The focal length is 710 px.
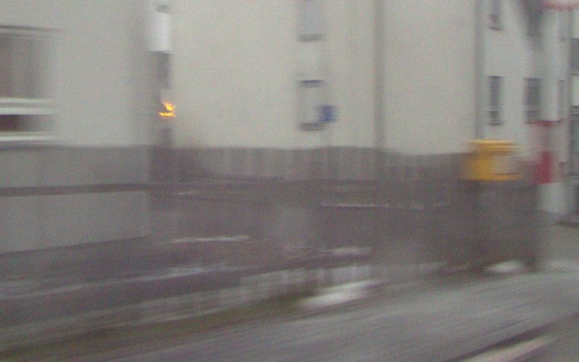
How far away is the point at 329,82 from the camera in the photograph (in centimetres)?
2243

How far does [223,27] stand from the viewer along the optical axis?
25199 mm

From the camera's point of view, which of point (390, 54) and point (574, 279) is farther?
point (390, 54)

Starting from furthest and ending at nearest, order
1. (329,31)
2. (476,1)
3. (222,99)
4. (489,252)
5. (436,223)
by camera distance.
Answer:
(222,99) > (329,31) > (476,1) > (489,252) > (436,223)

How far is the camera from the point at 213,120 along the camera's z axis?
85.0 ft

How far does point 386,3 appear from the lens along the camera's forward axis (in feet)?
74.2

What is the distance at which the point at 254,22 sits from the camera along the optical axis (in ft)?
79.5

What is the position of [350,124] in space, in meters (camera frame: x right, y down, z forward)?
(1.80, -1.67, 22.05)

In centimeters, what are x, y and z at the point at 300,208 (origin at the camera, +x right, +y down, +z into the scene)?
(8, 22, 617)

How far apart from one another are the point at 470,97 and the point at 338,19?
4.46 m

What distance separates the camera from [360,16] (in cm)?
2196

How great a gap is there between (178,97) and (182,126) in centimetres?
109

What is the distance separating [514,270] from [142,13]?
4954mm

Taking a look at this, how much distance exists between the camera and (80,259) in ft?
21.3

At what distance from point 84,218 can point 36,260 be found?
8.05 ft

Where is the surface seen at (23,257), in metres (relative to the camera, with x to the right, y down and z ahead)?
(-2.66, 0.74, 6.85)

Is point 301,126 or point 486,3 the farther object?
point 301,126

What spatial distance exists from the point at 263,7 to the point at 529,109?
9163mm

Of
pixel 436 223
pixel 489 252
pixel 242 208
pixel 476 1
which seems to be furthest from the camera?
pixel 476 1

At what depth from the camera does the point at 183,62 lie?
26.7 m

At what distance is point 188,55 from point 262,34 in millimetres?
3844

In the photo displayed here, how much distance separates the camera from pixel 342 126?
22257mm

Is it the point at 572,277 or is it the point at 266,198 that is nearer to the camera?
the point at 266,198
